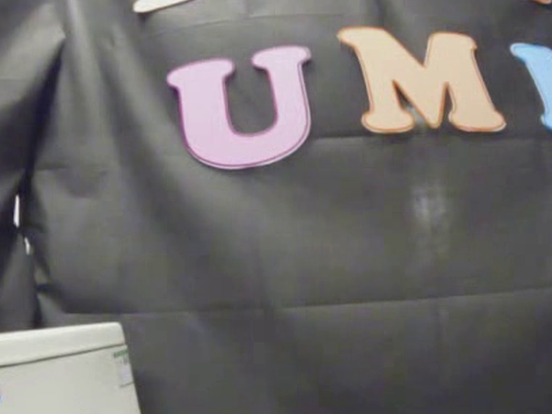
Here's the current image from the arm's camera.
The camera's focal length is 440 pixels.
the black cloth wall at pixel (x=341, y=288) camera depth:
84.9cm
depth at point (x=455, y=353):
79.4cm
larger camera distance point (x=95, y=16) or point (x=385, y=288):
point (x=95, y=16)
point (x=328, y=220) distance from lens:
89.6cm
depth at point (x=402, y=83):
96.2cm
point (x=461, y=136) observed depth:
93.6cm
